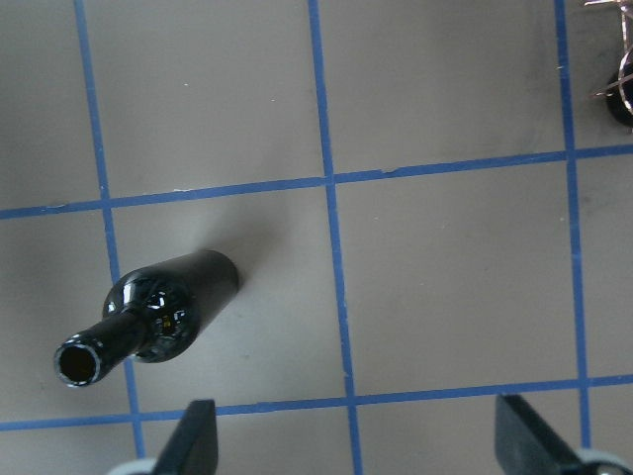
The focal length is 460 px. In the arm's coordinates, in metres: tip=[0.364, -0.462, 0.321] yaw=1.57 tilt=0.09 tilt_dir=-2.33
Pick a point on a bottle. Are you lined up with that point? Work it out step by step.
Bottle: pixel (161, 304)
Spot straight below the gripper: (352, 283)
Gap right in the picture ~ -0.135 m
Gap up in the picture ~ 0.008 m, ignoring height (the point only appears below the landing spot because of the viewpoint)
Picture right, in the arm's axes = (cos(yaw), sin(yaw)) = (cos(1.57), sin(1.57)) = (0.001, 1.000)
Picture up, in the arm's axes = (-sin(yaw), cos(yaw)) = (-1.000, 0.001)
Move = gap right * picture right + gap up * picture up = -0.135 * (0.001, 1.000) + 0.008 * (-1.000, 0.001) = (-0.008, -0.135) m
New position = tip + move = (0.364, -0.462) + (-0.008, -0.135) = (0.356, -0.597) m
Length of the move = sqrt((-0.008)**2 + (-0.135)**2) = 0.135 m
Lined up (within 0.02 m)? 0.135 >= 0.02, so no
